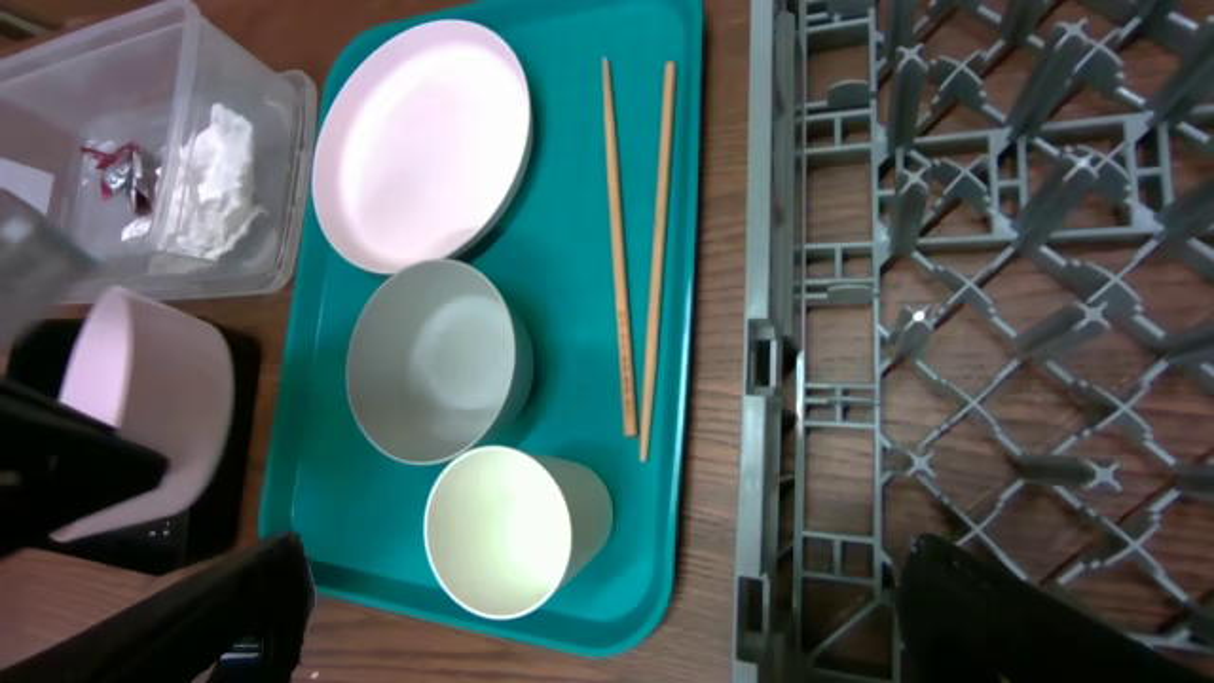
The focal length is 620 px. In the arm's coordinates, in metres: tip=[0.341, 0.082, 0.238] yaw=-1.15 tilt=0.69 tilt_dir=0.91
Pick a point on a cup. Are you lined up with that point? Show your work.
Cup: at (516, 505)
Where the gripper would land if lowered vertically: (744, 496)
Error right in the image ~ -0.108 m
Error up in the image ~ -0.010 m
Image right, in the arm's axes = (cos(yaw), sin(yaw)) = (cos(-1.15), sin(-1.15)) = (0.408, -0.913)
Image up, in the arm's axes = (-sin(yaw), cos(yaw)) = (0.913, 0.408)
Move = error right * image right + error up * image up = -0.108 * (0.408, -0.913) + (-0.010) * (0.913, 0.408) = (-0.053, 0.095) m
Goal = tip + move = (0.341, 0.082) + (-0.053, 0.095) = (0.288, 0.177) m
Distance to move = sqrt((-0.053)**2 + 0.095**2) = 0.109 m
Lined up (within 0.02 m)? 0.109 >= 0.02, so no
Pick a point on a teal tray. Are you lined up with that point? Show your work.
Teal tray: at (344, 496)
Where the gripper would land if lowered vertically: (744, 496)
Error right in the image ~ -0.290 m
Error up in the image ~ -0.018 m
Image right, in the arm's axes = (cos(yaw), sin(yaw)) = (cos(-1.15), sin(-1.15)) = (0.408, -0.913)
Image up, in the arm's axes = (-sin(yaw), cos(yaw)) = (0.913, 0.408)
Move = error right * image right + error up * image up = -0.290 * (0.408, -0.913) + (-0.018) * (0.913, 0.408) = (-0.135, 0.257) m
Goal = tip + move = (0.341, 0.082) + (-0.135, 0.257) = (0.206, 0.339) m
Distance to move = sqrt((-0.135)**2 + 0.257**2) = 0.290 m
Lined up (within 0.02 m)? 0.290 >= 0.02, so no
